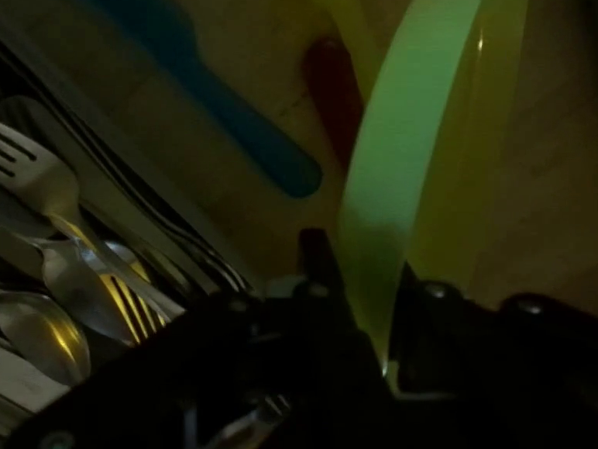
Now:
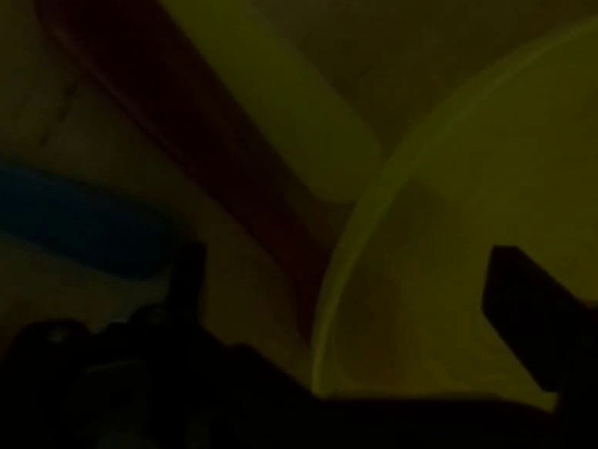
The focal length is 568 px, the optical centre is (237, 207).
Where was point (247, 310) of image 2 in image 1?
[333, 233]
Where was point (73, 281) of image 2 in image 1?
[259, 190]
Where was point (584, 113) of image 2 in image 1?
[527, 173]
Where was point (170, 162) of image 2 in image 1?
[332, 141]
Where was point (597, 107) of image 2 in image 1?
[534, 171]
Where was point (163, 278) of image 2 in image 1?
[301, 202]
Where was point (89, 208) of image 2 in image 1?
[288, 153]
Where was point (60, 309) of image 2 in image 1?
[246, 204]
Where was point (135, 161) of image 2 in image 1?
[317, 136]
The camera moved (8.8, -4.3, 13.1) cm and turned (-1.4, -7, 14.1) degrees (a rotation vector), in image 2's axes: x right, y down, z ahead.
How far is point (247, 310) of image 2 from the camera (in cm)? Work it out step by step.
Match in image 1: (333, 233)
Lens distortion: small
With the camera's turn undone = (333, 233) rotated by (1.4, 7, -14.1) degrees = (407, 186)
Disparity in x = 407 - 247 = 160 px
Pixels from centre = 407 - 237 = 170 px
Depth = (focal length * move right - pixels from centre * move ahead) / disparity = (568 * 8.8 - 170 * 13.1) / 160 = (4998.4 - 2227) / 160 = 2771.4 / 160 = 17.3 cm
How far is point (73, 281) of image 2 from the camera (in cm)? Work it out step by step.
Match in image 1: (259, 190)
Lens distortion: small
With the camera's turn undone = (259, 190) rotated by (1.4, 7, -14.1) degrees = (322, 162)
Disparity in x = 322 - 73 = 249 px
Pixels from centre = 322 - 237 = 85 px
Depth = (focal length * move right - pixels from centre * move ahead) / disparity = (568 * 8.8 - 85 * 13.1) / 249 = (4998.4 - 1113.5) / 249 = 3884.9 / 249 = 15.6 cm
